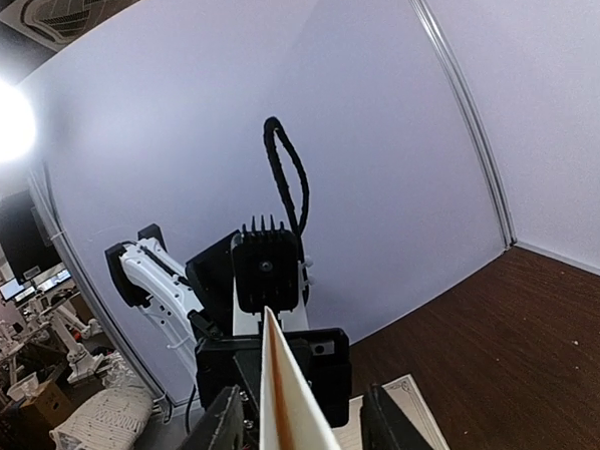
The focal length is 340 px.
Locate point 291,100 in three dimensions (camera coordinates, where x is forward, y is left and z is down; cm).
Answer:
(69.0, 1.8, -26.4)

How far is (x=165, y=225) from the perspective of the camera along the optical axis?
693mm

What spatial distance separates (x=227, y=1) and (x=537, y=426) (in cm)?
95.6

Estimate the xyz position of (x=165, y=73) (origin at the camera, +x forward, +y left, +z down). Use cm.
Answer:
(63.8, 28.7, -32.2)

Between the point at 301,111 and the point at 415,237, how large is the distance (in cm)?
39.5

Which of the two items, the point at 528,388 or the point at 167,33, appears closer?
the point at 528,388

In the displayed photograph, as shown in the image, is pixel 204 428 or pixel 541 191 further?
pixel 541 191

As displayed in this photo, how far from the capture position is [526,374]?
420 millimetres

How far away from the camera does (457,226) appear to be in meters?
0.801

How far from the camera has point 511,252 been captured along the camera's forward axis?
29.42 inches

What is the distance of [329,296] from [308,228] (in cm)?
16.9

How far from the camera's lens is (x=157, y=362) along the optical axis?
0.740 meters

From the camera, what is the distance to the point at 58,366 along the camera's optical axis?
2898 millimetres

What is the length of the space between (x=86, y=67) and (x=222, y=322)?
0.674 m

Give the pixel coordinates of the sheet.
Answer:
(284,404)

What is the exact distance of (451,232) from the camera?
80.0 centimetres

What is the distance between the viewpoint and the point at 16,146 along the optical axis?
0.588 meters

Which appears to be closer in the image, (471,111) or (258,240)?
(258,240)
